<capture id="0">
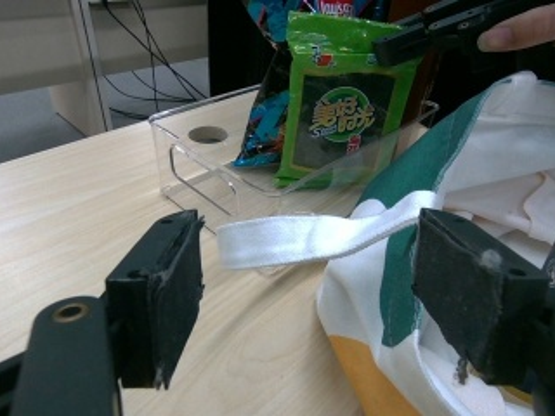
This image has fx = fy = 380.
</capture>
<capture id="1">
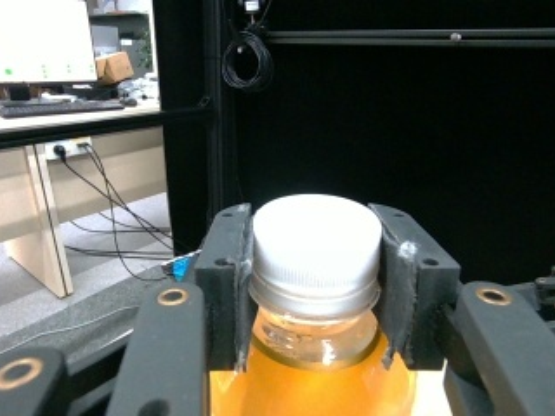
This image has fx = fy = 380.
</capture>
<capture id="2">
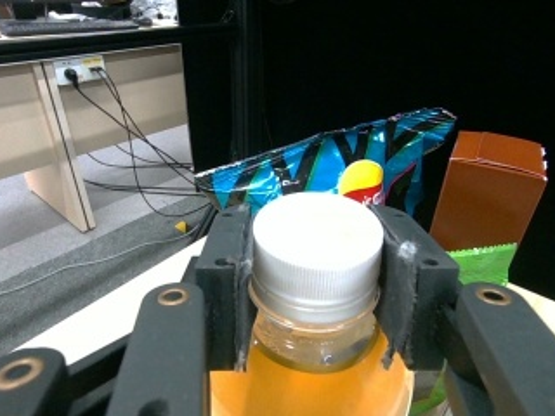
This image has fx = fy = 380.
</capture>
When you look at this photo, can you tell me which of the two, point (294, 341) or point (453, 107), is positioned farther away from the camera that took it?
point (453, 107)
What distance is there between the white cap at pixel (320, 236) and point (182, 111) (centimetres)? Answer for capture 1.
about 122.7 centimetres
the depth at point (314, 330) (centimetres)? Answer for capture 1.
about 7.7 centimetres
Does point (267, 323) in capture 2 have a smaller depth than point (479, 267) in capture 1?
yes
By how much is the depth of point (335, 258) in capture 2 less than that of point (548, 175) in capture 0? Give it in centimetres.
24.6 centimetres
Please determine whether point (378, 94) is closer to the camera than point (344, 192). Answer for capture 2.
no
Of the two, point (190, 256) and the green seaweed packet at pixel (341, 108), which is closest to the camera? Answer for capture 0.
point (190, 256)
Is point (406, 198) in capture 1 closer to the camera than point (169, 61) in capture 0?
yes
